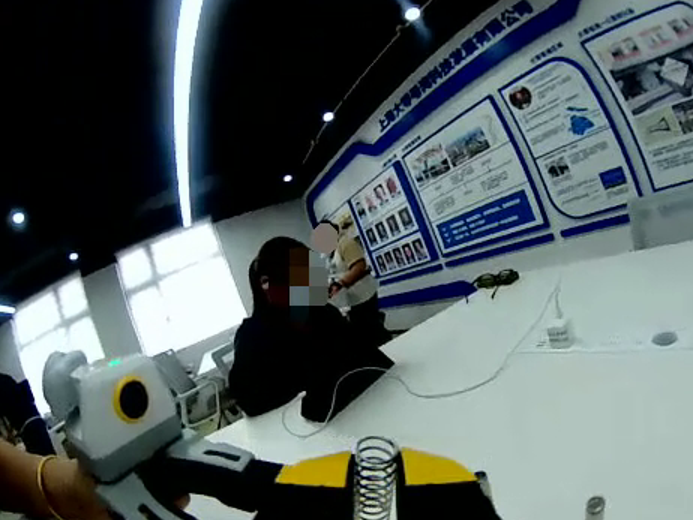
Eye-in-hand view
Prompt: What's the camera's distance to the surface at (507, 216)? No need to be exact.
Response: Close to 222 centimeters.

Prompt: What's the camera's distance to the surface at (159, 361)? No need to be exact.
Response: Close to 193 centimeters.

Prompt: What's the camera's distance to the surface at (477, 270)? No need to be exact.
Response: Close to 265 centimeters.

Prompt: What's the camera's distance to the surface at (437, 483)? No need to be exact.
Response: Close to 7 centimeters.

